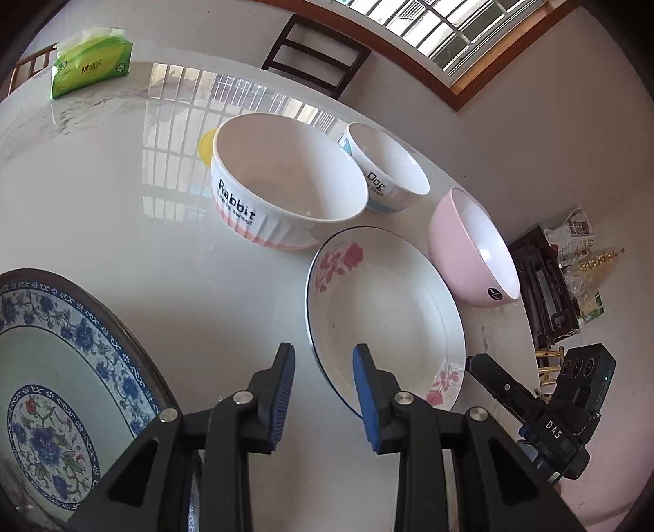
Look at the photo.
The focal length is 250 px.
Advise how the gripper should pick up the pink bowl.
Grip the rim gently

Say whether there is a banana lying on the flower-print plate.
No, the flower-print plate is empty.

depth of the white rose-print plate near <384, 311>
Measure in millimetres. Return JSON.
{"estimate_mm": 217}

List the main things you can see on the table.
Bowls, plates, a green tissue-like pack

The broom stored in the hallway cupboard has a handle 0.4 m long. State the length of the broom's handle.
The broom's handle is 0.4 m long.

